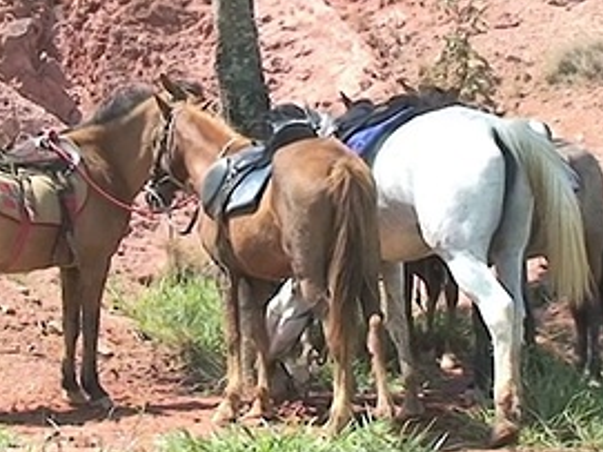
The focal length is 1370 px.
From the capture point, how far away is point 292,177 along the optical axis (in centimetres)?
703

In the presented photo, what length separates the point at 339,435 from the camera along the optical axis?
22.1 feet

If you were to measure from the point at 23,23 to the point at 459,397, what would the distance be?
777 centimetres

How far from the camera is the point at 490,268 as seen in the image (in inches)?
296

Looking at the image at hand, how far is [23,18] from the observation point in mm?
14684

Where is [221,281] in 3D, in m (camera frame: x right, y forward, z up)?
(-0.52, 8.83, -0.36)

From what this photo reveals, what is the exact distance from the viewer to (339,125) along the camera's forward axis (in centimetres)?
849

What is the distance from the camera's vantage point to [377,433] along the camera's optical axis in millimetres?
6710

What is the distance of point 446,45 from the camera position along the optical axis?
15477 mm

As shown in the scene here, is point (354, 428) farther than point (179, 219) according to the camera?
No

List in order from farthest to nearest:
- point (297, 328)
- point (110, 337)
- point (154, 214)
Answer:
1. point (154, 214)
2. point (110, 337)
3. point (297, 328)

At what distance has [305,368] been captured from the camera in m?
8.71

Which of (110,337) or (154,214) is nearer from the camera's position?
(110,337)

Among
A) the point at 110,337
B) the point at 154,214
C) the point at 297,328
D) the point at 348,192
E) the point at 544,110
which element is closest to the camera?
the point at 348,192

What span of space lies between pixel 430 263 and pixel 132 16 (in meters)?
6.77

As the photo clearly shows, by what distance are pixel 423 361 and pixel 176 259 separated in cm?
257

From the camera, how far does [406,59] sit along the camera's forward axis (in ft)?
52.5

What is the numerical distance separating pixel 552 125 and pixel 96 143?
7.55m

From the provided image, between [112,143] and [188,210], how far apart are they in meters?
4.30

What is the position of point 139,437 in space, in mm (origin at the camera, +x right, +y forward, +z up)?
(-840, 7072, -1092)

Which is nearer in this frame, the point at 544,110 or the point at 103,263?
the point at 103,263

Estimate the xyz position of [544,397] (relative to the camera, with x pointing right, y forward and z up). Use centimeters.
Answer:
(139, 787, -98)

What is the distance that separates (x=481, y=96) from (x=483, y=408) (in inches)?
303
